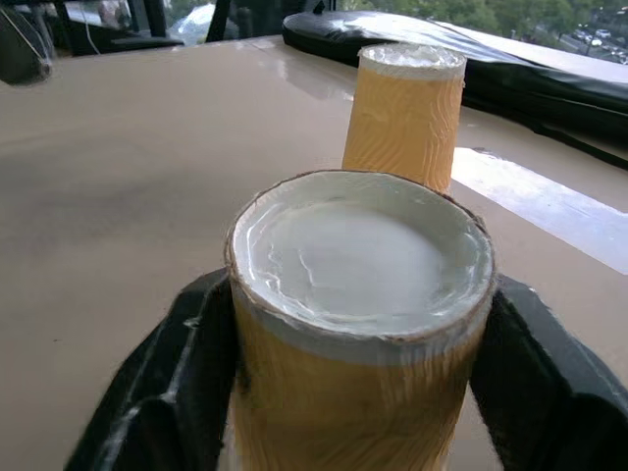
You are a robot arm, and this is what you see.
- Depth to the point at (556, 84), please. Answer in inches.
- 12.9 in or so.
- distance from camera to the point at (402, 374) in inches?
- Depth: 2.5 in.
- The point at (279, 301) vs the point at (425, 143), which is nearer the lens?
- I'd say the point at (279, 301).
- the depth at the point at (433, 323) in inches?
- 2.5 in from the camera.
